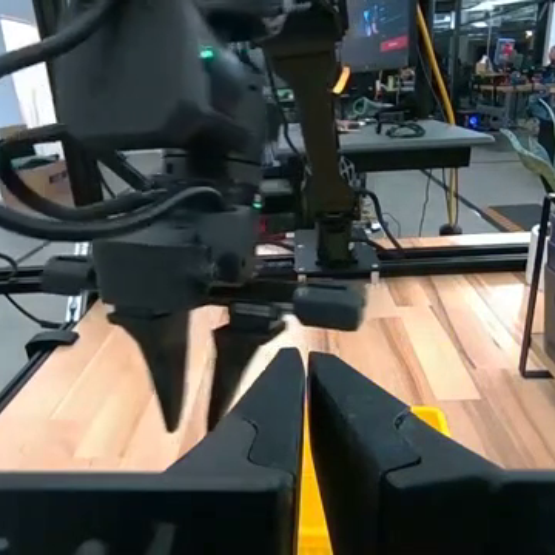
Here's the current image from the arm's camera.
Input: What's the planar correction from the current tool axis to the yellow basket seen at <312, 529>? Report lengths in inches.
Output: 0.8in to the right and 8.4in down
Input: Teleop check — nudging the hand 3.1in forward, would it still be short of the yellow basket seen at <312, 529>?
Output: yep
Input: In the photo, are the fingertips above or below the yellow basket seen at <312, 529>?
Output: above
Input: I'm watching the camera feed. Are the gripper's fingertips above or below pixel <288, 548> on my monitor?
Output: above
